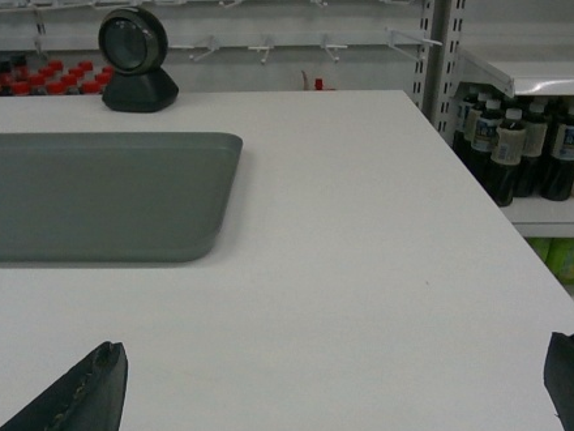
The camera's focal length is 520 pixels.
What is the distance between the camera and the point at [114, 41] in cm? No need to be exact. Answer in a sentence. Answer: It's about 75cm away.
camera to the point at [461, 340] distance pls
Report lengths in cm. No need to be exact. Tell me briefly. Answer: Maybe 33cm.
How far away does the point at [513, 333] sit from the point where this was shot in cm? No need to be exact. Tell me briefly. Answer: Maybe 34cm.
